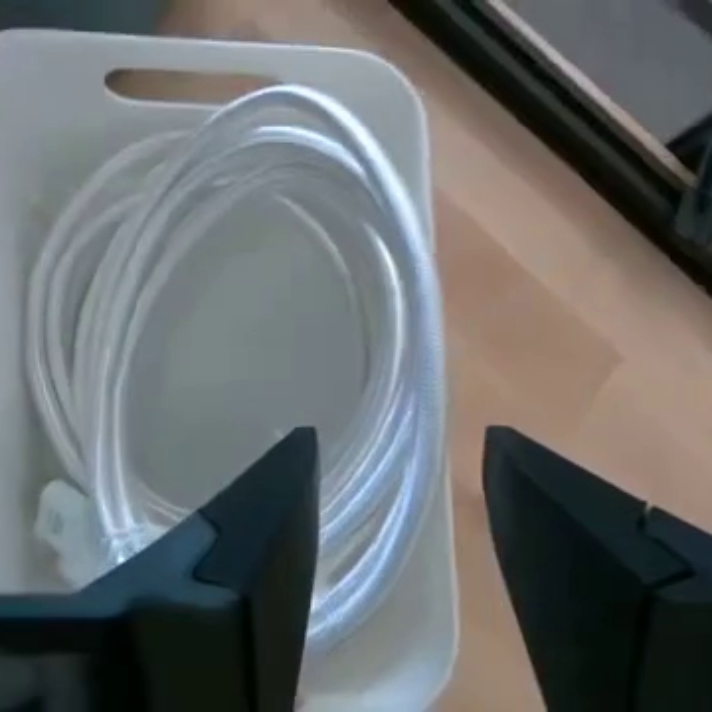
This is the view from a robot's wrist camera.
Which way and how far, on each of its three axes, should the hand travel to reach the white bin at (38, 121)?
Left by 11.0 centimeters, up by 5.3 centimeters and forward by 11.6 centimeters
